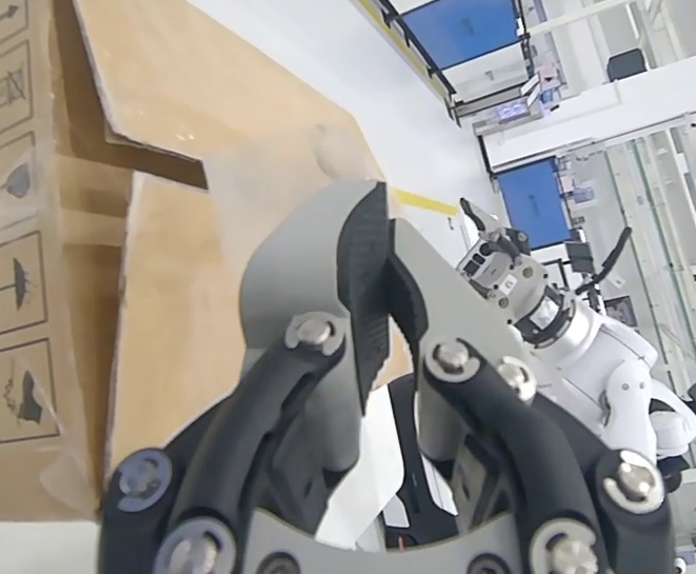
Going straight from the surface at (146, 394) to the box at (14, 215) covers 8.4 cm.
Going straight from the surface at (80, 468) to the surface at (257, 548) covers 13.2 cm.
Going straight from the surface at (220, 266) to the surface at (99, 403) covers 7.0 cm.
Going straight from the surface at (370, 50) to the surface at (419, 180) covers 106.6 cm.
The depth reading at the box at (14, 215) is 18.9 cm.
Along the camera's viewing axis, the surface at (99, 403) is 17.8 cm out.
